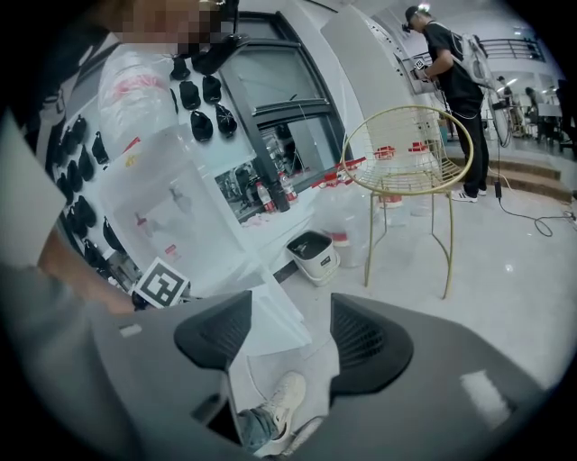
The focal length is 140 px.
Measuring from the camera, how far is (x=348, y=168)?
73.9cm

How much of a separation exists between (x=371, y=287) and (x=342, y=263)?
0.21 meters

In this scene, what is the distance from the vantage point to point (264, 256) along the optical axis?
770 mm

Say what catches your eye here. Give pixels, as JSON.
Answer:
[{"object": "door", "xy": [270, 323]}, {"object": "gold wire chair", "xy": [410, 171]}, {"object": "small white bin", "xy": [312, 254]}]

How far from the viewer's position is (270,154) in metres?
1.04

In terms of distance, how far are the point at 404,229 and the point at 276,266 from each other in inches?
35.27

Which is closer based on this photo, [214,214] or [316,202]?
[214,214]

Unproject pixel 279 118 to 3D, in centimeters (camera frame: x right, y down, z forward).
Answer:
(-11.0, -86.3, 89.9)

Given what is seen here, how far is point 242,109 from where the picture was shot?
2.417 ft

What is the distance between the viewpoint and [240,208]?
1.01m

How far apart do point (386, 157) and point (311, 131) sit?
2.795 feet

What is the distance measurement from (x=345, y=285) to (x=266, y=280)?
42.8 cm

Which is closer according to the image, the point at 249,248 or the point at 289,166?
the point at 249,248

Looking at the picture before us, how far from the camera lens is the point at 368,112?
0.89 meters

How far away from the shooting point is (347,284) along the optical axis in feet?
2.15

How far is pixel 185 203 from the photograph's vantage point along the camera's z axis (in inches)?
10.75

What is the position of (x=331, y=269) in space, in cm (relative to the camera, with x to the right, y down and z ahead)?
(19.7, 21.3, 67.7)

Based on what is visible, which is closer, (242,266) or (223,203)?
(223,203)
